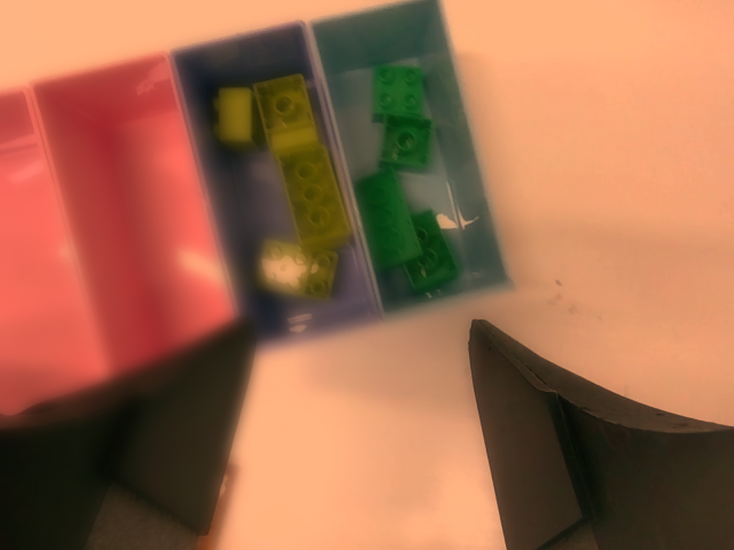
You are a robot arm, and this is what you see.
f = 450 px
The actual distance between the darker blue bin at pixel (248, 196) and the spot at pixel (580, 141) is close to 0.236 m.
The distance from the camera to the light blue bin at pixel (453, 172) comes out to 0.290 m.
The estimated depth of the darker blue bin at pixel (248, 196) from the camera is 0.303 m.
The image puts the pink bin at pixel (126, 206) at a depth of 0.299 m.
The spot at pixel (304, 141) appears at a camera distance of 0.286 m.
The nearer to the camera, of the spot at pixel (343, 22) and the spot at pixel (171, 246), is the spot at pixel (343, 22).
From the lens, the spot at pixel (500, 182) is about 0.316 m away.
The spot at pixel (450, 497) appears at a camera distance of 0.313 m.
